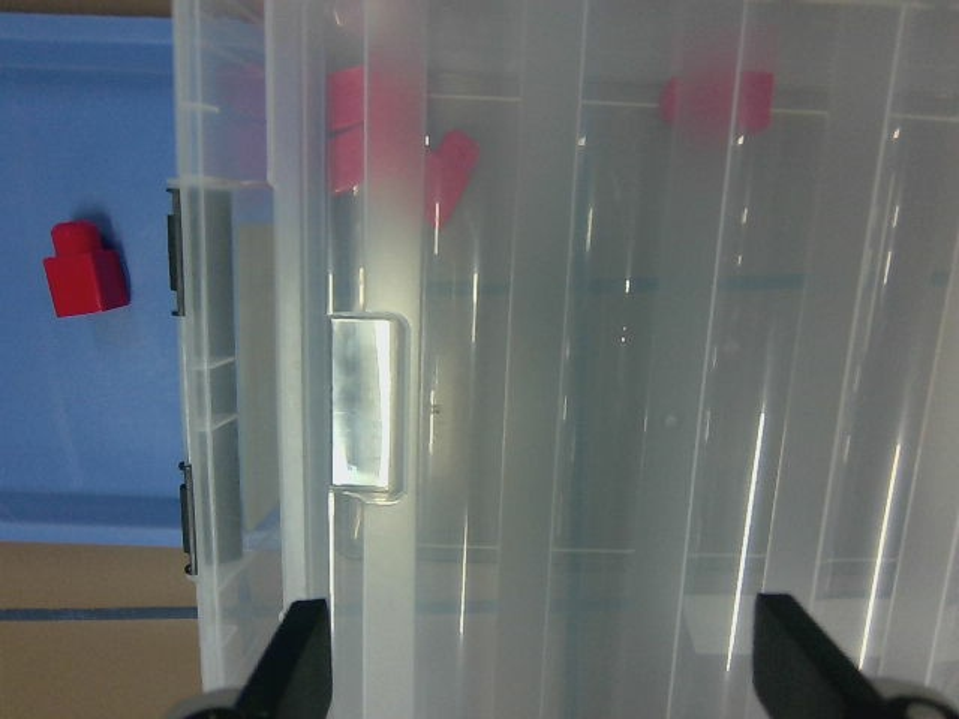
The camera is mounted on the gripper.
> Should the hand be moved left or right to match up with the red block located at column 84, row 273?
left
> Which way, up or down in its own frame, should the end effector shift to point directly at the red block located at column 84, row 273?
up
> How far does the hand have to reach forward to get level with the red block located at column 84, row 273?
0.271 m
